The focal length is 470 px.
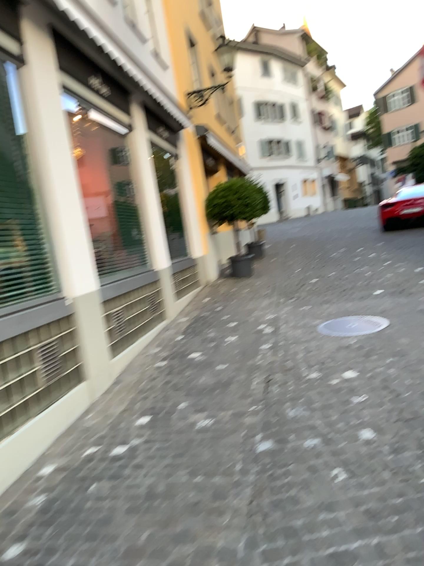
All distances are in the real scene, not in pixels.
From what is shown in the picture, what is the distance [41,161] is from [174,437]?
248 centimetres

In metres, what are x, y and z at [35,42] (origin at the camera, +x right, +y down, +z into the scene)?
(-1.50, -2.01, 3.99)

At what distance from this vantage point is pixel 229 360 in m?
4.62

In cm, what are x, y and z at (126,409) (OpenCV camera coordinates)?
(-69, 107, 377)

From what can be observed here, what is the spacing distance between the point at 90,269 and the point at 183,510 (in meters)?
2.51

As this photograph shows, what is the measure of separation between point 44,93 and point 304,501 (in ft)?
12.1

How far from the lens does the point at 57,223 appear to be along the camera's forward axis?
3.95 meters

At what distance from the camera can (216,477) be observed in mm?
2615

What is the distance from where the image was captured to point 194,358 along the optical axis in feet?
15.8

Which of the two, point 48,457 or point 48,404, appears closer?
point 48,457

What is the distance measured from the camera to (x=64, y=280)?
13.1 ft

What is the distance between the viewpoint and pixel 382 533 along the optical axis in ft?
6.58

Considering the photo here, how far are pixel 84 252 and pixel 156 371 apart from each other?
4.46 feet

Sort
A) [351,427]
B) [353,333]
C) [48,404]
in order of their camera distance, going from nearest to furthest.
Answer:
[351,427] < [48,404] < [353,333]

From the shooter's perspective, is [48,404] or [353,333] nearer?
[48,404]

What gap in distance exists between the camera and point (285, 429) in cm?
306

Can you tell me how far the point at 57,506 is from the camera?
2.54 metres

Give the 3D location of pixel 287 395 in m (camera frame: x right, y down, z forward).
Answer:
(0.59, 0.92, 3.59)

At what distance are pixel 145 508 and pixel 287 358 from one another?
2.32 metres

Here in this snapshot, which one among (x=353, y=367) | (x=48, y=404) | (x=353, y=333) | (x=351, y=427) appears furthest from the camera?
(x=353, y=333)

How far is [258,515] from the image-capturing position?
2248 mm

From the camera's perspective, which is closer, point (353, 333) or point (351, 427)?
point (351, 427)

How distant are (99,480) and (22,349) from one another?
3.52 feet
